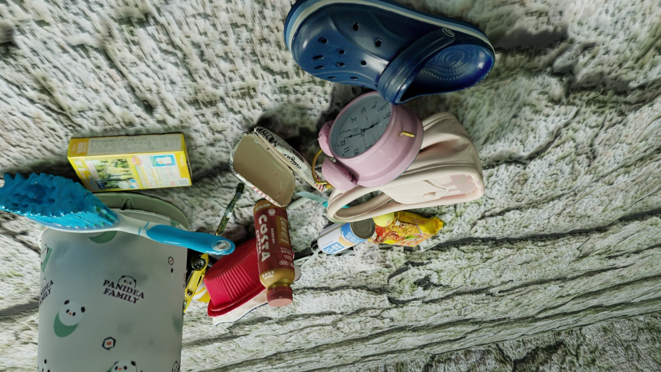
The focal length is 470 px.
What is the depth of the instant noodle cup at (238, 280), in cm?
87.7
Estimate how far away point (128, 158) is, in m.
0.615
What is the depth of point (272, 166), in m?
0.624
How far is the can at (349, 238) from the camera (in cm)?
88.3
